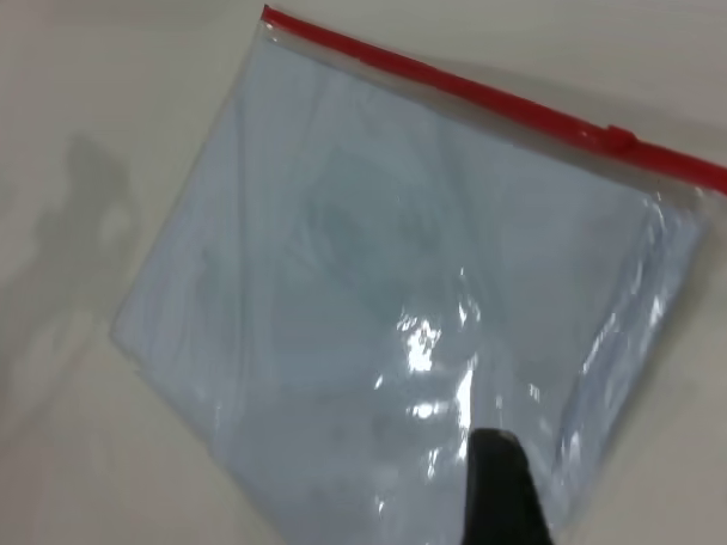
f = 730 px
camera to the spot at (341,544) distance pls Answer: approximately 33.6 centimetres
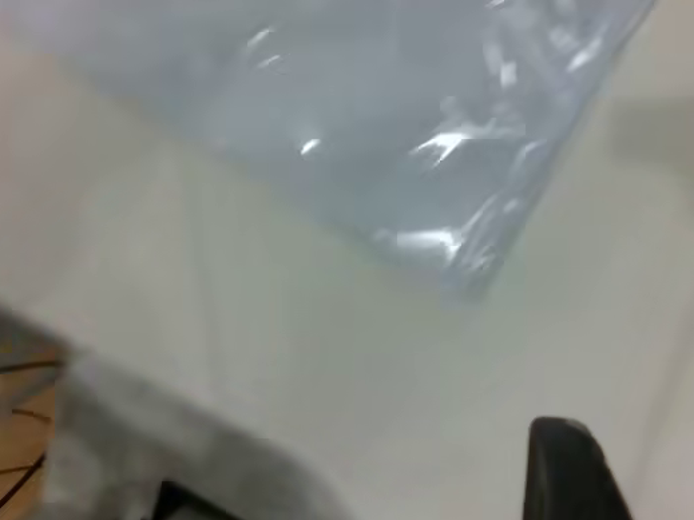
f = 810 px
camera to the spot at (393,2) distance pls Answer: approximately 31.8 centimetres
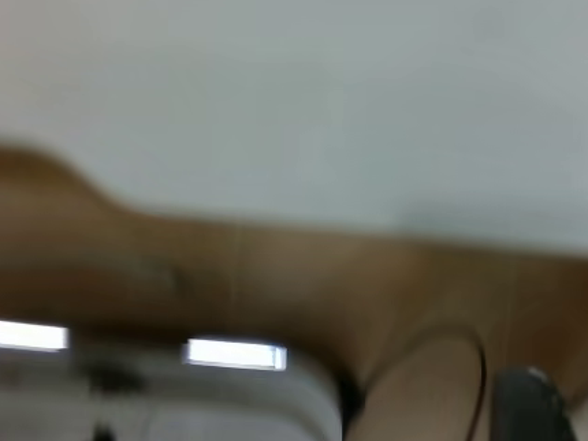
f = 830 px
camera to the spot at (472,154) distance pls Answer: approximately 41.0 centimetres
